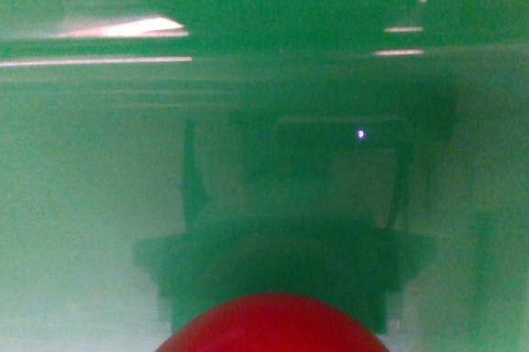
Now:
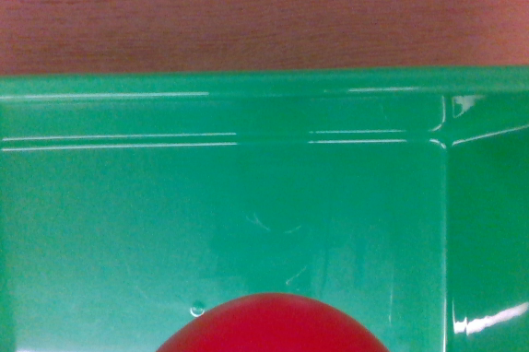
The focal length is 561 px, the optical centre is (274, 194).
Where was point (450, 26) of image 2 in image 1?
out of view
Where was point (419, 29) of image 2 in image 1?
out of view
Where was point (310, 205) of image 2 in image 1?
[360, 199]
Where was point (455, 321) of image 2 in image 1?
out of view
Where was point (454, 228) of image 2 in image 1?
out of view
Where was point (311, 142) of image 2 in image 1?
[364, 55]
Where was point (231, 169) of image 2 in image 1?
[186, 117]
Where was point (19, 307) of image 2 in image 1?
out of view
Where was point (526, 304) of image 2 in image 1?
out of view
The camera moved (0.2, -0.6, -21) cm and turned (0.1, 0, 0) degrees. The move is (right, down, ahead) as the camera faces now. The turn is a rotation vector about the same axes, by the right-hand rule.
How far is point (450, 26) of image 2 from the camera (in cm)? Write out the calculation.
In image 1: out of view, so can't triangulate
Depth ≈ 37.2 cm
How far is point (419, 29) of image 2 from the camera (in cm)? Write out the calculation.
In image 1: out of view, so can't triangulate
Depth ≈ 37.2 cm
